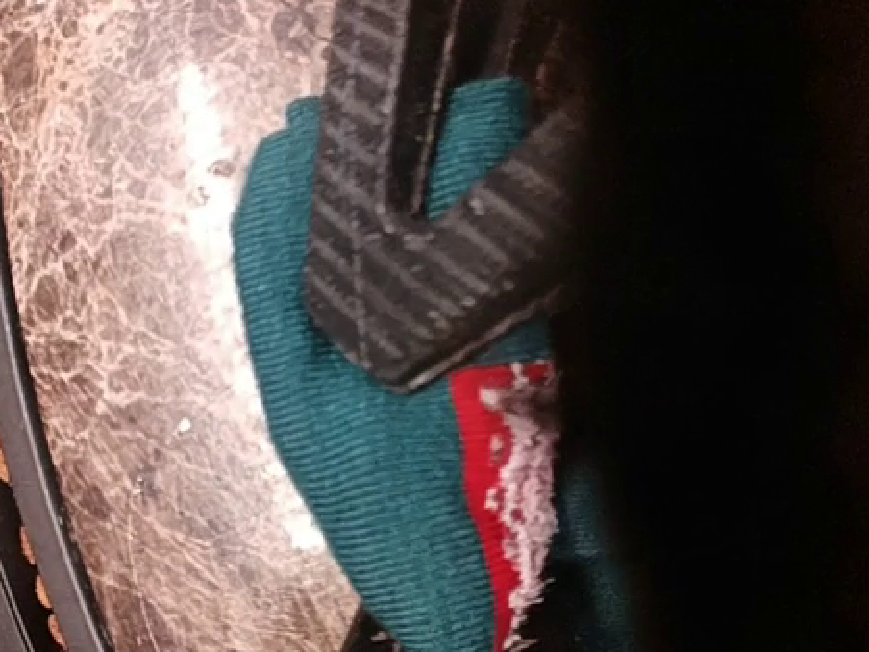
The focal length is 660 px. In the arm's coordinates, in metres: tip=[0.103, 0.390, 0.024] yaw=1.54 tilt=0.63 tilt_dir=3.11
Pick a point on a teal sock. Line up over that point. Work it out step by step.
Teal sock: pixel (354, 445)
Going straight down, the gripper lands at: (456, 584)
Error right in the picture: about -0.011 m
Error up in the picture: about 0.020 m
Picture right, in the arm's axes = (cos(yaw), sin(yaw)) = (cos(1.54), sin(1.54)) = (0.031, 1.000)
Picture up, in the arm's axes = (-sin(yaw), cos(yaw)) = (-1.000, 0.031)
Move = error right * picture right + error up * picture up = -0.011 * (0.031, 1.000) + 0.020 * (-1.000, 0.031) = (-0.020, -0.010) m
Goal = tip + move = (0.103, 0.390) + (-0.020, -0.010) = (0.083, 0.380) m
Distance to move = sqrt((-0.020)^2 + (-0.010)^2) = 0.022 m
Lined up already (within 0.02 m)? 0.022 >= 0.02, so no
